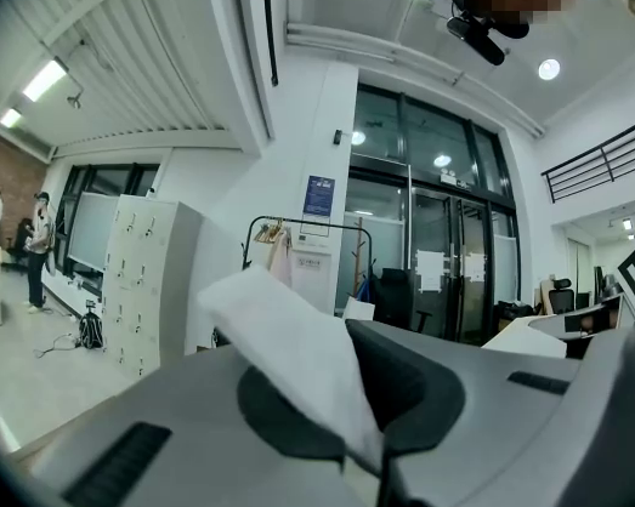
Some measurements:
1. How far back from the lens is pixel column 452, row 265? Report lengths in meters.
roughly 2.285 meters
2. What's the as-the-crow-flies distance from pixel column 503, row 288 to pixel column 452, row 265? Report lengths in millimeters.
roughly 1418 millimeters
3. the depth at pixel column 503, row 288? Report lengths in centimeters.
roughly 234.2 centimeters
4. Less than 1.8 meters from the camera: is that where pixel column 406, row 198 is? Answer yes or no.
no
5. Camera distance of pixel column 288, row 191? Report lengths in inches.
roughly 77.6 inches
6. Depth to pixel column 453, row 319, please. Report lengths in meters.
roughly 2.245 meters
